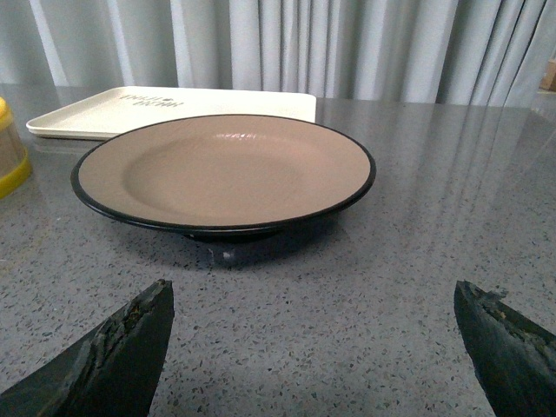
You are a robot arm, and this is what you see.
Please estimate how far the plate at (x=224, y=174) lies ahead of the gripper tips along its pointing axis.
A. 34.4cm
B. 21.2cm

B

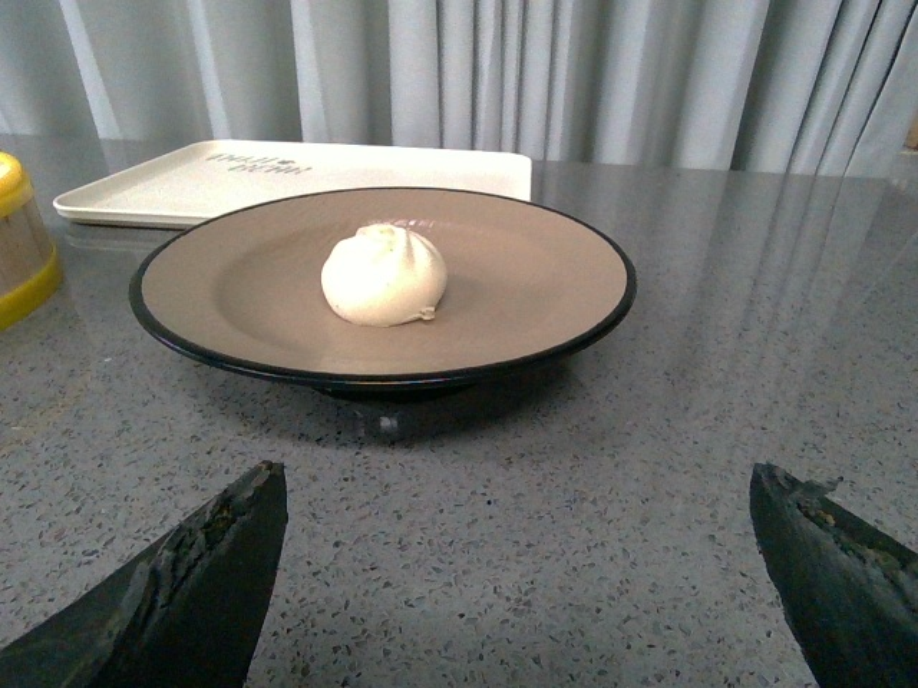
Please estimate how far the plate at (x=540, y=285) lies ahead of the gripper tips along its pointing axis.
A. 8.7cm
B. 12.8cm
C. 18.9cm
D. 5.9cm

C

